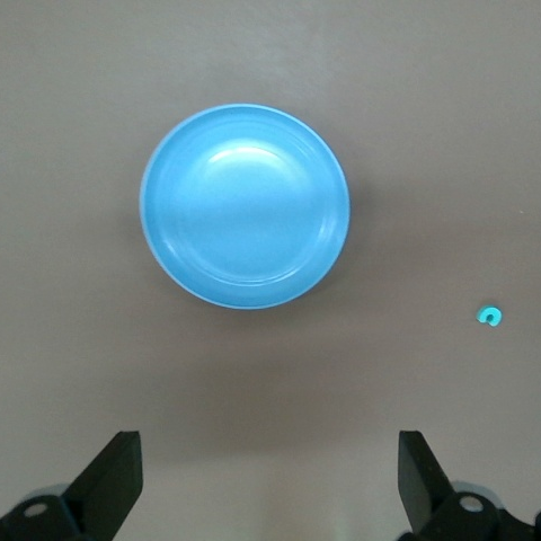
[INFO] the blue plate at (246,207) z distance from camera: 43 cm
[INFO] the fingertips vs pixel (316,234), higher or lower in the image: lower
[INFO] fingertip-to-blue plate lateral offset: 4 cm left
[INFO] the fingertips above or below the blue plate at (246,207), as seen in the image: below
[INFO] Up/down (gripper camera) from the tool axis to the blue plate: up
